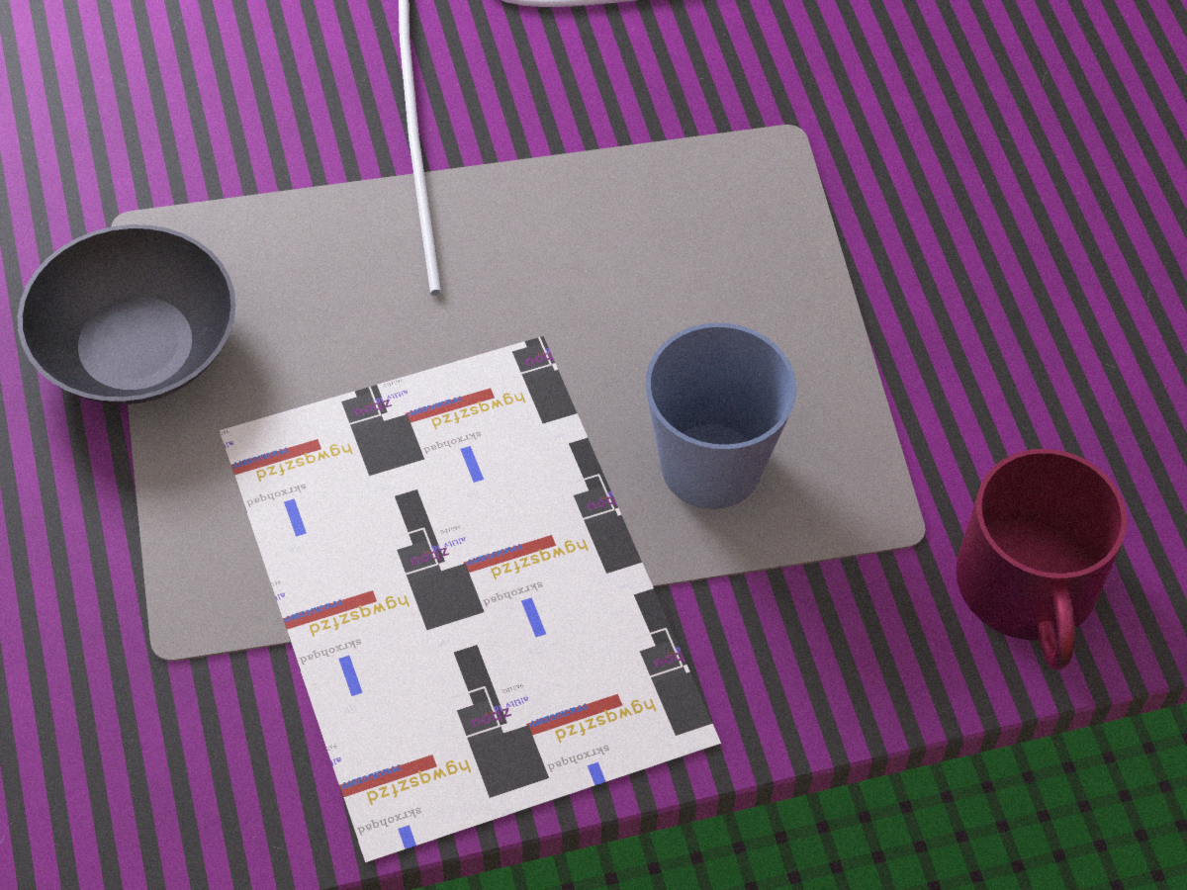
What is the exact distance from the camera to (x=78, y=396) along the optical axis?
1.38 meters

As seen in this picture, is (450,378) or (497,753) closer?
(497,753)

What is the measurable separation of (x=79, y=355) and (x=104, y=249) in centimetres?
6.9

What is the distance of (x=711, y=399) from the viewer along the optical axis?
1.40 meters

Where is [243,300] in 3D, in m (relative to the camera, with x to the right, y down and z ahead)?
(-0.221, -0.092, 1.463)

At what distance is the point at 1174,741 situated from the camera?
2.30m

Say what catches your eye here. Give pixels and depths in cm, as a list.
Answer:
- cup [717,406]: 140.4 cm

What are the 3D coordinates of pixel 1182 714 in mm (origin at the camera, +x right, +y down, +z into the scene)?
(589, 269, 2312)

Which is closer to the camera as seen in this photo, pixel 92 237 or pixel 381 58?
pixel 92 237

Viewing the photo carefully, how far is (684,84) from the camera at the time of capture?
156.8 centimetres

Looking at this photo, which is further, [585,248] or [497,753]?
[585,248]

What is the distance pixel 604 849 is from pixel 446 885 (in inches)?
6.11

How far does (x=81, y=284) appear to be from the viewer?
144.7 centimetres

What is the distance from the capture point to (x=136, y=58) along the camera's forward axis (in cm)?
157.0

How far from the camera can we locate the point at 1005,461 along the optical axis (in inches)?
52.15

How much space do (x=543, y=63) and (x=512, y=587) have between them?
40.7cm

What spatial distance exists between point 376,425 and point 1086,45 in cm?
57.0

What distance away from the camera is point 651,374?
52.45 inches
